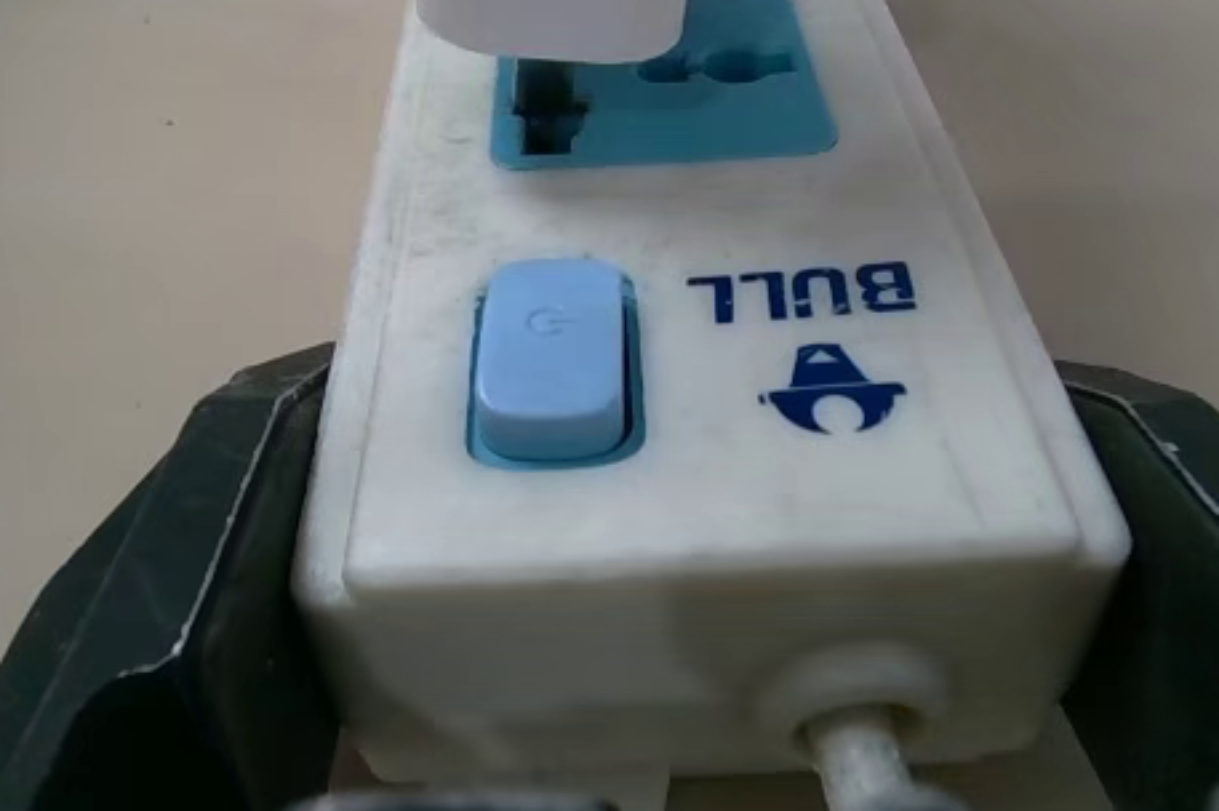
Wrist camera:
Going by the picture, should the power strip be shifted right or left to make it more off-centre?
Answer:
right
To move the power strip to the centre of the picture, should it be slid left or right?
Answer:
left
